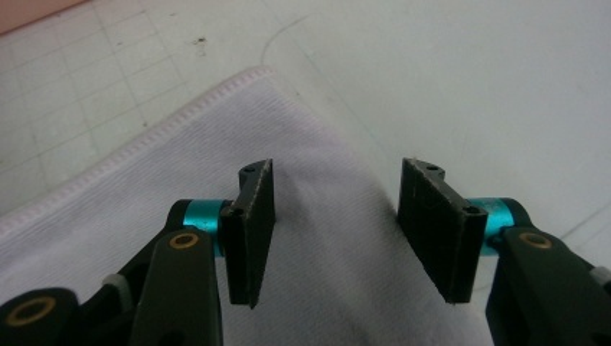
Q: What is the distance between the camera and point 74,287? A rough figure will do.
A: That's 98 mm.
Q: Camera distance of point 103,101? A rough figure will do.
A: Estimated at 149 mm.
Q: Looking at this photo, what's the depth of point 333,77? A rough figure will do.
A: Depth: 146 mm.
